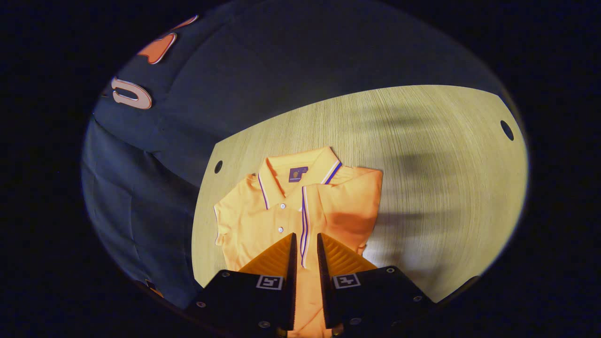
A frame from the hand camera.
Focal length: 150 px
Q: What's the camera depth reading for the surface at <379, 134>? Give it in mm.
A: 205
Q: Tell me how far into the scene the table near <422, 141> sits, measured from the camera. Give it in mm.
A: 162
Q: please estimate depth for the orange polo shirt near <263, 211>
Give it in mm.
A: 263
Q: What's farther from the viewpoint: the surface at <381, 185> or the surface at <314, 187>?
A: surface at <314, 187>
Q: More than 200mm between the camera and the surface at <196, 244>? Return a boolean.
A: True
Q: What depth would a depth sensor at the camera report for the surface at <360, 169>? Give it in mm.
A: 199
